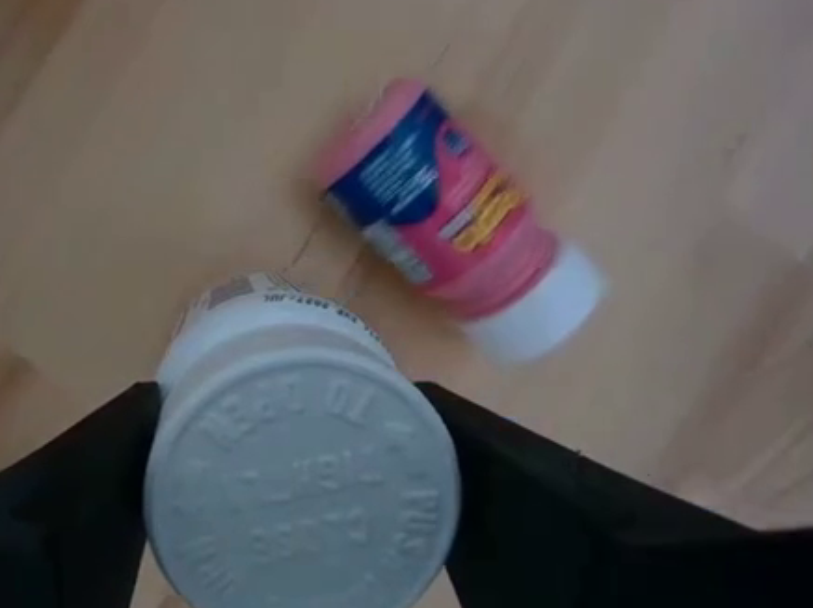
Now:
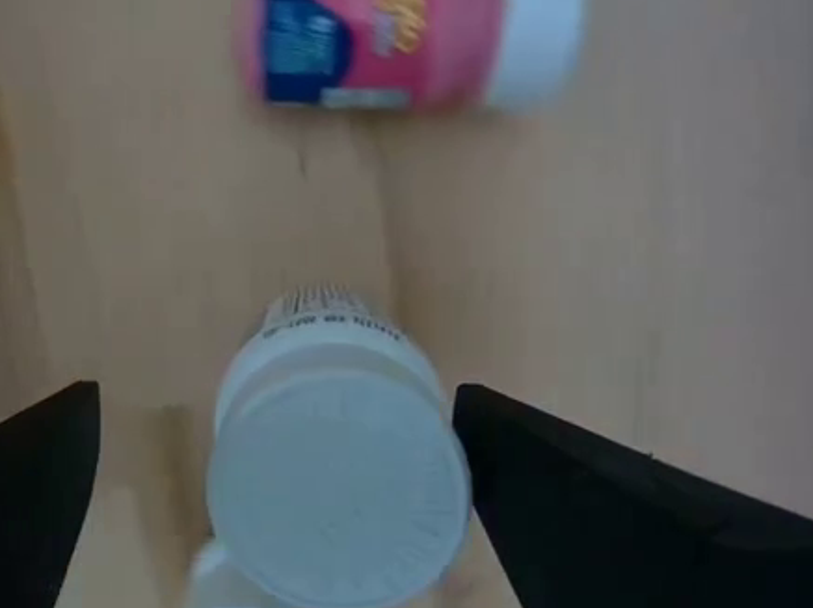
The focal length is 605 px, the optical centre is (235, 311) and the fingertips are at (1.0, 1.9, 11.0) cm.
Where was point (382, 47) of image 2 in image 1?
[445, 231]
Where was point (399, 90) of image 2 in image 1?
[426, 268]
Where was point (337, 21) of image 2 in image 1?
[436, 189]
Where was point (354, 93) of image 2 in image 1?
[396, 242]
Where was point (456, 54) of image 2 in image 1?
[485, 282]
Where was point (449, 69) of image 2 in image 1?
[469, 287]
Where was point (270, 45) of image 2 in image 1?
[376, 159]
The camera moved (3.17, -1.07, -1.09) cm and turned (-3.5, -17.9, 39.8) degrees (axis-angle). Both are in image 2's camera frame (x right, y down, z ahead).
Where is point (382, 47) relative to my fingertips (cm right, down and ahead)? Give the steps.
Match in image 1: (445, 231)
Lens distortion: small
With the camera's turn undone = (445, 231) rotated by (3.5, 17.9, -39.8) degrees = (540, -26)
Parallax in x = 540 − 382 = 158 px
Pixels from centre = 540 − 235 = 305 px
Depth = (focal length × move right − pixels from centre × move ahead) / parallax = (605 × 3.17 − 305 × (-1.09)) / 158 = (1917.85 − (-332.45)) / 158 = 2250.3 / 158 = 14.2 cm
Right of the camera = (x − centre x) × depth / focal length = (382 − 235) × 14.2 / 605 = 3.5 cm
Down from the camera = (y − centre y) × depth / focal length = (47 − 311) × 14.2 / 605 = -6.2 cm
Offset = (right, down, depth) − fingertips = (3.5, -6.2, 14.2) − (1.0, 1.9, 11.0) = (2.5, -8.1, 3.2) cm
Between the fingers? no
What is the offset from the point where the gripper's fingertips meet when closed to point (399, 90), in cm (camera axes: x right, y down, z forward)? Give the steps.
Match in image 1: (426, 268)
Lens distortion: small
With the camera's turn undone = (426, 268) rotated by (3.5, 17.9, -39.8) degrees = (549, 23)
Parallax in x = 549 − 399 = 150 px
Pixels from centre = 549 − 235 = 314 px
Depth = (focal length × move right − pixels from centre × move ahead) / parallax = (605 × 3.17 − 314 × (-1.09)) / 150 = (1917.85 − (-342.26)) / 150 = 2260.11 / 150 = 15.1 cm
Right of the camera = (x − centre x) × depth / focal length = (399 − 235) × 15.1 / 605 = 4.1 cm
Down from the camera = (y − centre y) × depth / focal length = (90 − 311) × 15.1 / 605 = -5.5 cm
Offset = (right, down, depth) − fingertips = (4.1, -5.5, 15.1) − (1.0, 1.9, 11.0) = (3.1, -7.4, 4.1) cm
Between the fingers? no
